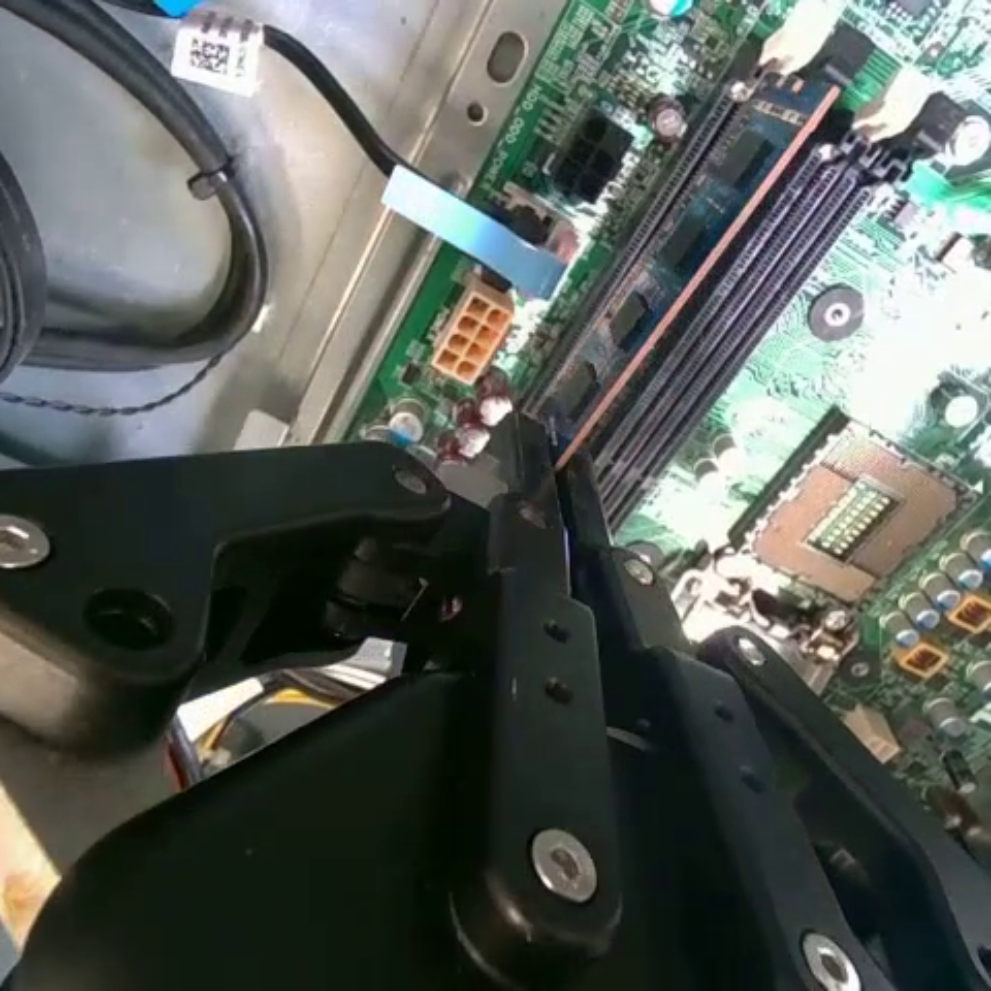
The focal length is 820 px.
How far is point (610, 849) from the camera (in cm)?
6.6
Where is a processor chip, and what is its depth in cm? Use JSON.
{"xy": [864, 504], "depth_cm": 19.9}
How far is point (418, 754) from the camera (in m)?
0.077
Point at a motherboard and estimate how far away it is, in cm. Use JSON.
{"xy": [849, 341], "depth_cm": 17.8}
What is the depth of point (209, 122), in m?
0.163
